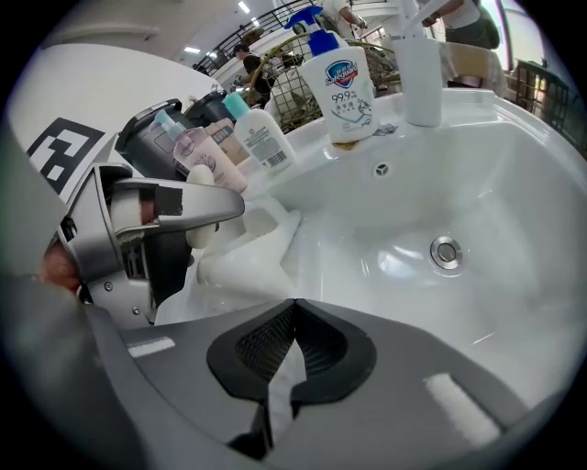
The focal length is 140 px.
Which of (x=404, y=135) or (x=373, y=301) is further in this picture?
(x=373, y=301)

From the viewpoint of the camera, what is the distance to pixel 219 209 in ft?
0.332

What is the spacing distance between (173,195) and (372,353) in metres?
0.137

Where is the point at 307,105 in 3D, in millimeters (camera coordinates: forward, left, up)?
(457, -53, 532)

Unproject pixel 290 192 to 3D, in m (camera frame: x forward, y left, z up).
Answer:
(0.209, 0.007, 0.063)

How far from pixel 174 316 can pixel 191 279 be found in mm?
61

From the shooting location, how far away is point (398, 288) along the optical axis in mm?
183

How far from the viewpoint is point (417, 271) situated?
18.3 centimetres

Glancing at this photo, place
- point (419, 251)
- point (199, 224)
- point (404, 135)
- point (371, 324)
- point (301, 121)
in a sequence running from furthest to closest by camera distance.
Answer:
1. point (301, 121)
2. point (419, 251)
3. point (404, 135)
4. point (199, 224)
5. point (371, 324)

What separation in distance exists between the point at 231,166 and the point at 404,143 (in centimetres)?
26.6

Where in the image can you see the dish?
(243, 262)

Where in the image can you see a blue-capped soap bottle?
(345, 87)

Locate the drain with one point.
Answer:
[446, 251]

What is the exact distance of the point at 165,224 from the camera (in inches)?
2.71

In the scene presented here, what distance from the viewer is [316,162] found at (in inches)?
7.20

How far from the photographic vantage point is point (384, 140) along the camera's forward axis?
0.466 feet

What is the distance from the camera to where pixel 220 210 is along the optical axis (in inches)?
4.01

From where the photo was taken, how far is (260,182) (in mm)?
231

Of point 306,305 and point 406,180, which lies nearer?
point 306,305

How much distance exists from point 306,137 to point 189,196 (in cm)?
21.2
